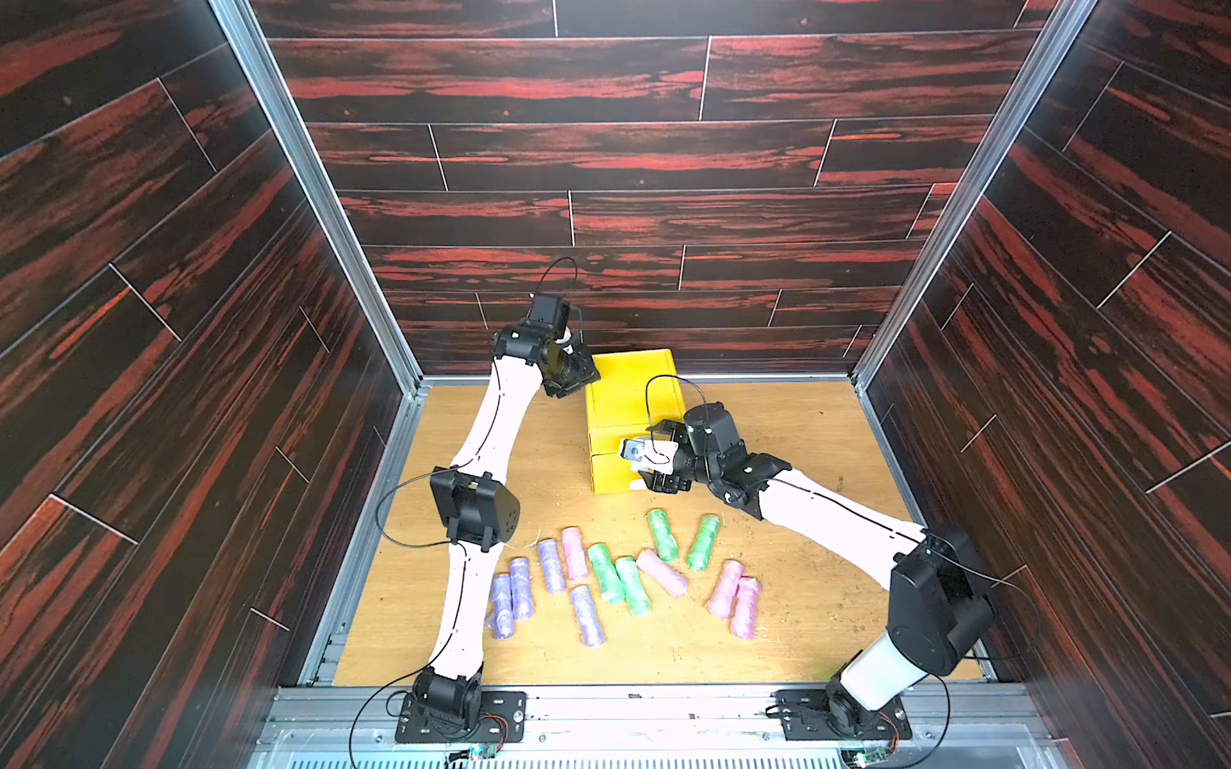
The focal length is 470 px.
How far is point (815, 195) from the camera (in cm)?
87.9
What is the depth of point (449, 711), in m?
0.651
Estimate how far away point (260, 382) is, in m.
0.742
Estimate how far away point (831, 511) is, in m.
0.535
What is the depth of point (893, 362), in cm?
116.6
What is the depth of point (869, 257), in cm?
98.5
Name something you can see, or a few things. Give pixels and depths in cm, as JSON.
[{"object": "aluminium enclosure frame rail", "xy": [986, 722], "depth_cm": 74.5}]
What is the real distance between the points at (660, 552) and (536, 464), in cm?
34.9
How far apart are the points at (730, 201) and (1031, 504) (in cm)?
72.2
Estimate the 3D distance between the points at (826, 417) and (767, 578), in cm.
46.2
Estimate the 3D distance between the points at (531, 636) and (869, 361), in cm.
102.0
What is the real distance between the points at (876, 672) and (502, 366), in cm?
62.6
